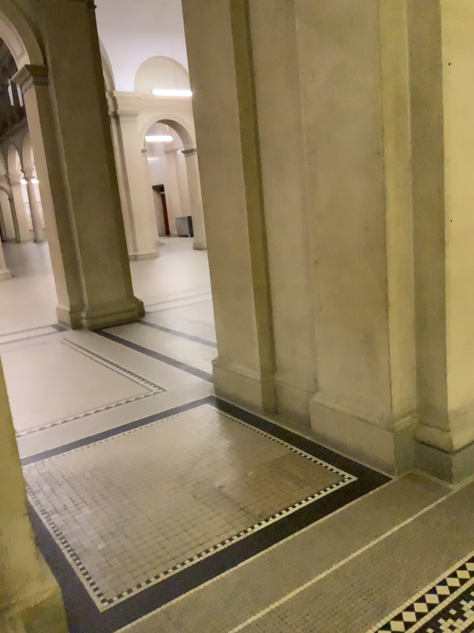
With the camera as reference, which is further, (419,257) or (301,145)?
(301,145)

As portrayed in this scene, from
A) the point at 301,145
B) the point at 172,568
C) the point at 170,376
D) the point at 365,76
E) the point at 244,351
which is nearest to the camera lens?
the point at 172,568

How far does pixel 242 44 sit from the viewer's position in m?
3.18

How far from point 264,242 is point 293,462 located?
139 centimetres

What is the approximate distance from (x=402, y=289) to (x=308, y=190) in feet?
2.47

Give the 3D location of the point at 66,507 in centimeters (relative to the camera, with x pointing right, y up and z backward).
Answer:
(-85, -99, -263)

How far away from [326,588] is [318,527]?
1.21 feet

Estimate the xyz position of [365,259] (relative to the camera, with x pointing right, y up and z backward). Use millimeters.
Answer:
(645, 248, -2619)

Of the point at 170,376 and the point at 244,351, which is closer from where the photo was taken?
the point at 244,351

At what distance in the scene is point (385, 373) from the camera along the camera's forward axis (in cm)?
263

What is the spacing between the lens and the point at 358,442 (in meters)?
2.84

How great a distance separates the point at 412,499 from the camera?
2436mm

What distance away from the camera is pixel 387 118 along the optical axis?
2.45 meters

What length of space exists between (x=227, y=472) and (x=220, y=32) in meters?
2.65

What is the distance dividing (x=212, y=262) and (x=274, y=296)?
555 millimetres

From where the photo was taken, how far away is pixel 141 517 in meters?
2.48

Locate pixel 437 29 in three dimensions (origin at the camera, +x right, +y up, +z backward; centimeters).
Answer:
(90, 124, -234)

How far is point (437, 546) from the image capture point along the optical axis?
209cm

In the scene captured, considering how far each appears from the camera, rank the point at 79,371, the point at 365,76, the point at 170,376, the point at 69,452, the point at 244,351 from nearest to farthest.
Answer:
the point at 365,76 → the point at 69,452 → the point at 244,351 → the point at 170,376 → the point at 79,371

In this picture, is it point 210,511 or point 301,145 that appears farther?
point 301,145

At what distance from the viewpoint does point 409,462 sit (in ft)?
8.77

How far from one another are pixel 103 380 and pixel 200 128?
89.9 inches

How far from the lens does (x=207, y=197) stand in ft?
11.9
